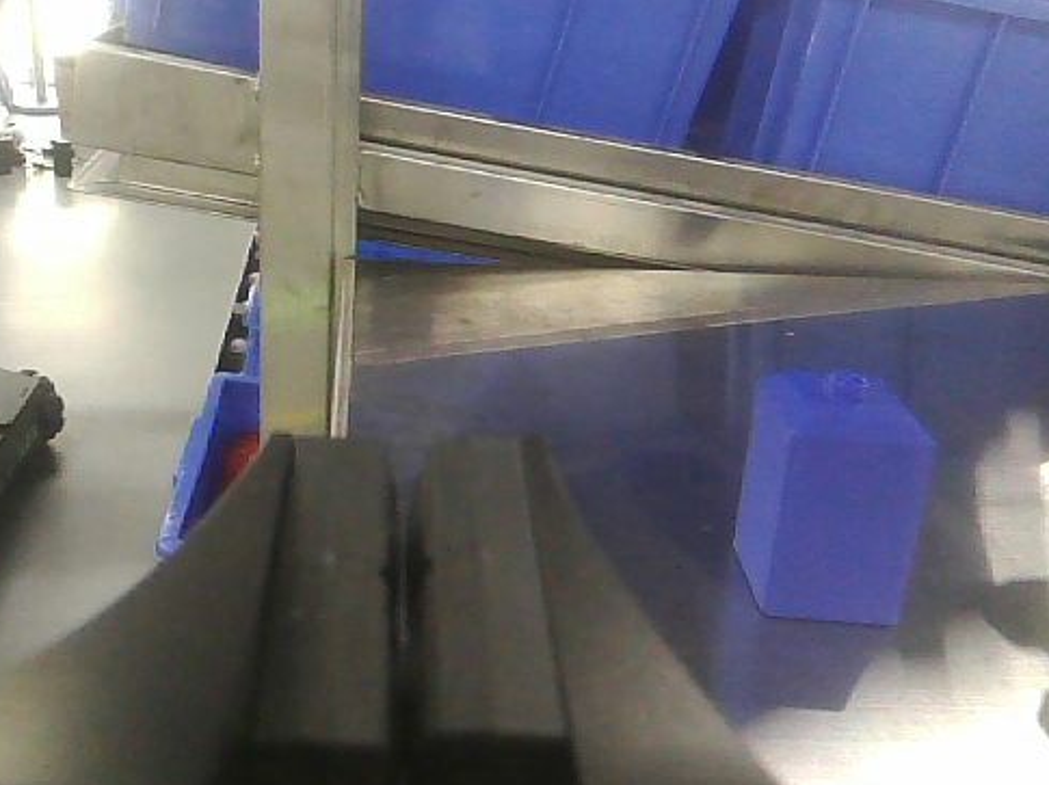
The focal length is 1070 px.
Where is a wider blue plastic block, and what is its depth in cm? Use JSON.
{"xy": [840, 459], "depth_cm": 33.0}
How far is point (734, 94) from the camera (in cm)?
82.1
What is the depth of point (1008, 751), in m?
0.29
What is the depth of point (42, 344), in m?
2.29
